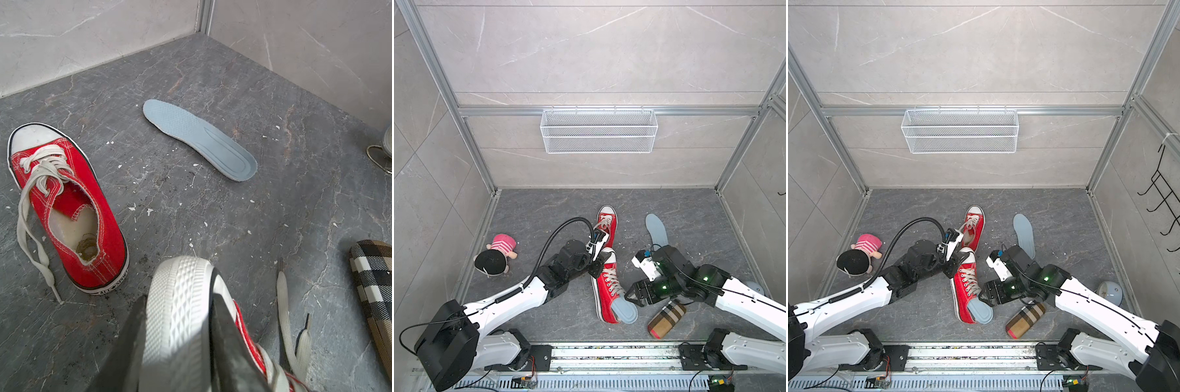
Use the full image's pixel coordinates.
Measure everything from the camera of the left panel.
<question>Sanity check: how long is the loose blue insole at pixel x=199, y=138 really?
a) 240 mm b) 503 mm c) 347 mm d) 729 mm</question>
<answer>a)</answer>
